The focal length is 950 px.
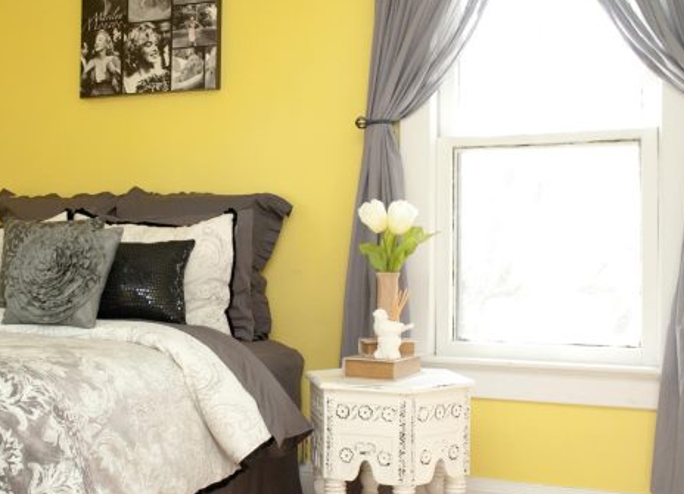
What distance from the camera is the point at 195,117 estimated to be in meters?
3.95

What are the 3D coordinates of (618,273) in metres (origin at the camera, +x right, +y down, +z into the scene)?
(0.97, 0.09, 3.46)

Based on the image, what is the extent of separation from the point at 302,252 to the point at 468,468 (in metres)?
1.14

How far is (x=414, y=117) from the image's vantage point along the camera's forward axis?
362 cm

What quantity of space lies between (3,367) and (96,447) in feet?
0.97

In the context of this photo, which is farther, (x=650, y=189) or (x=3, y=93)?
(x=3, y=93)

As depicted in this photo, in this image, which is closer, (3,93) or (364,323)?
(364,323)

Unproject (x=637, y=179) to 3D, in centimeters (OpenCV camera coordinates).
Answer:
(103, -24, 344)

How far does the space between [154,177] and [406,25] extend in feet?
4.10

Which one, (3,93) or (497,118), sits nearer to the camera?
(497,118)

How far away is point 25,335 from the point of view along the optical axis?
111 inches

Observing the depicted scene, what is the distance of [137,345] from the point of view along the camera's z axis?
2.74m

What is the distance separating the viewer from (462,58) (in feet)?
12.1

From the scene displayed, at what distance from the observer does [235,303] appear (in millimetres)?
3478

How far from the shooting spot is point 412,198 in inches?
143

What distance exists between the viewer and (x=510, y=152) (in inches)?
142

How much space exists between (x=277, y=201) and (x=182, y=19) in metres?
0.90

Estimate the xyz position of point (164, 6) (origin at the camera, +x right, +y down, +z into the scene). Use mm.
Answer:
(-747, -1012, 3962)

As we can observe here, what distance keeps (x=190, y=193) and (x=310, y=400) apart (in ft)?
3.23

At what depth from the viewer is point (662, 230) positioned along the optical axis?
10.9 feet

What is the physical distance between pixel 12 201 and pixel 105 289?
108cm
